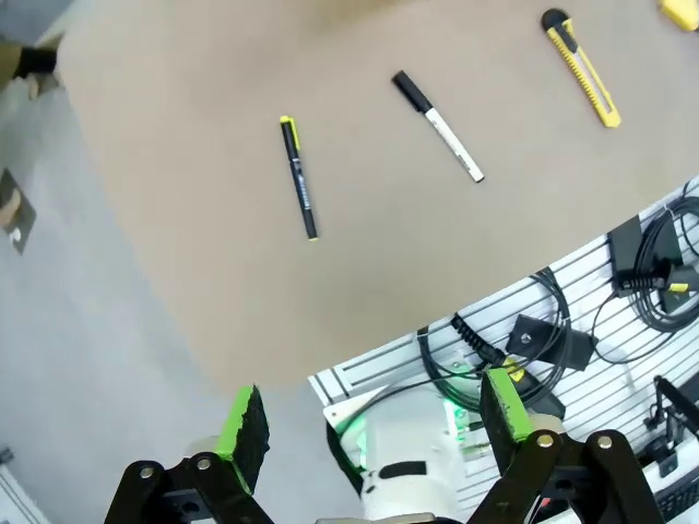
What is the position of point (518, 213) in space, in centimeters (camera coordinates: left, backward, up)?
(-17.9, -38.6, 5.3)

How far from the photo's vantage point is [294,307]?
43.8 cm

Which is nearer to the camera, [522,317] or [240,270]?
[240,270]

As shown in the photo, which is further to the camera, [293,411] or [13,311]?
[13,311]

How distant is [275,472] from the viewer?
5.312 ft

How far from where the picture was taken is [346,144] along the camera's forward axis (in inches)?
15.50

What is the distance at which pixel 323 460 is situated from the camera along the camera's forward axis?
1570 millimetres

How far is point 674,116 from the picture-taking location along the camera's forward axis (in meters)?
0.331

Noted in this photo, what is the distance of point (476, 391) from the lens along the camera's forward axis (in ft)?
1.861

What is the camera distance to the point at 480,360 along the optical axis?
0.561 m

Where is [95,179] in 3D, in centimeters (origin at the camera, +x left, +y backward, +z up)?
(104.4, -138.4, 35.1)

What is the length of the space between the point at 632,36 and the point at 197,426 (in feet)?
6.333

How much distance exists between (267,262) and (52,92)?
1740 millimetres

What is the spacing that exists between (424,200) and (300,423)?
1377mm

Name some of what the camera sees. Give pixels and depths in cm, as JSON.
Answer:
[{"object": "slotted panel", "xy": [603, 380], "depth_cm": 55.6}, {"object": "marker", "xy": [436, 124], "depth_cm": 37.5}]

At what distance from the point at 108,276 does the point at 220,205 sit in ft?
4.492

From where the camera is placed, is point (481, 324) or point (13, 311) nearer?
point (481, 324)

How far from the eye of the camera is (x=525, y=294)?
0.544 meters
